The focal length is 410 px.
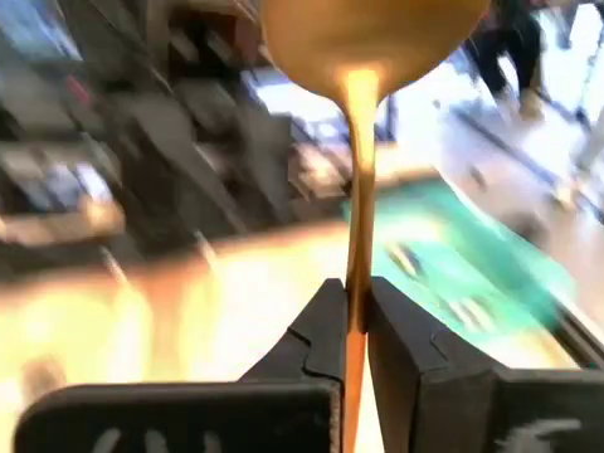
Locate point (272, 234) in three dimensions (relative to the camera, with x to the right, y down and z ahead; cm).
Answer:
(-3.8, 1.1, 53.9)

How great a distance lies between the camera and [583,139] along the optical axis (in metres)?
2.542

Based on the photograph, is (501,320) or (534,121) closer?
(501,320)

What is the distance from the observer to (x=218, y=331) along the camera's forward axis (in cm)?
41.4

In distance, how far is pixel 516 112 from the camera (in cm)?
289.3

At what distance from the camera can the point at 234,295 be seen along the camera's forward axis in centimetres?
45.5

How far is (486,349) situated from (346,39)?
0.346m

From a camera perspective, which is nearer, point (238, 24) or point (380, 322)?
point (380, 322)

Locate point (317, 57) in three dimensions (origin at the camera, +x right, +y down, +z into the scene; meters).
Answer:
(0.004, -0.040, 0.097)

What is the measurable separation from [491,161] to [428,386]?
2669 mm

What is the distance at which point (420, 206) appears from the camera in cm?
48.1

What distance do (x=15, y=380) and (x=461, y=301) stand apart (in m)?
0.434

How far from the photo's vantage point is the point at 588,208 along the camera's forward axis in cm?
195.4

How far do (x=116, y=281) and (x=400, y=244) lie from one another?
13.46 inches

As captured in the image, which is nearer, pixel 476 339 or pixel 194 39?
pixel 194 39

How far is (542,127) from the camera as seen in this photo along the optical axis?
107.91 inches

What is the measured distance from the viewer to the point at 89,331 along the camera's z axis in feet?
1.406
